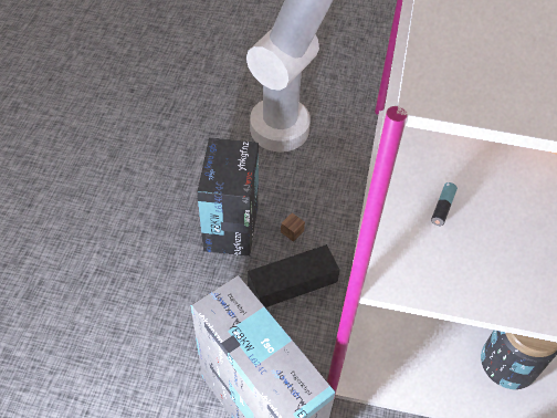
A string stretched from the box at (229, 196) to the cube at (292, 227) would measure 5.9 inches.
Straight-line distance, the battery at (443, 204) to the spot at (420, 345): 10.9 inches.
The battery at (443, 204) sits 28.8 inches from the camera.
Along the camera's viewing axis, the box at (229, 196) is 35.6 inches out.
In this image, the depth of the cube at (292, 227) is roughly 40.2 inches.
